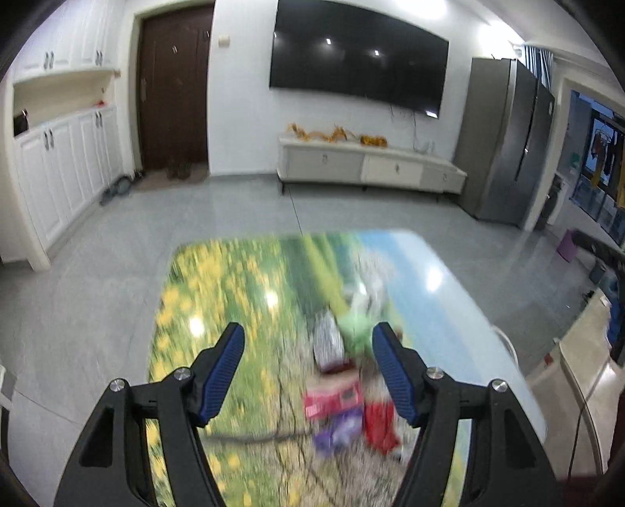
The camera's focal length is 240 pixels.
Does the photo show a purple wrapper?
=> Yes.
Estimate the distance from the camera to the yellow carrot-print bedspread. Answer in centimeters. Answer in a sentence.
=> I don't see the yellow carrot-print bedspread anywhere in the frame.
how far is it pixel (376, 313) to the pink box at (332, 398)
Answer in centimeters. Tell me briefly.
=> About 15.7 centimeters, straight-line.
